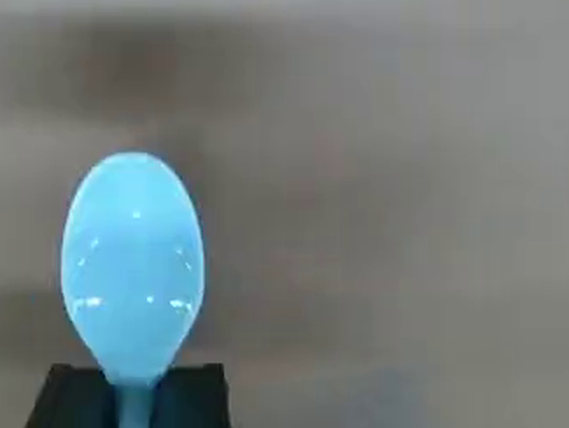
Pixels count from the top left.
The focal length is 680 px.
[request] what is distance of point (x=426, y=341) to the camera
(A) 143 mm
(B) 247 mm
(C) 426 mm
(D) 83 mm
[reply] (B) 247 mm
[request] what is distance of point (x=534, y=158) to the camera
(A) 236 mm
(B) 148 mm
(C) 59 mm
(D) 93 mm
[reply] (A) 236 mm
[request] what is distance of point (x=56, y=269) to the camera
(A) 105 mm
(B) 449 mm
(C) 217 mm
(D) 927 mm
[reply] (C) 217 mm
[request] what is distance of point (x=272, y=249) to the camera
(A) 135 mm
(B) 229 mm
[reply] (B) 229 mm
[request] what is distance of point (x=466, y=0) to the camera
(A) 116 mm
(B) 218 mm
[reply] (B) 218 mm
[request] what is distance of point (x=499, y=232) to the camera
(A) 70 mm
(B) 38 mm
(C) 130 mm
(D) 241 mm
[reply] (D) 241 mm
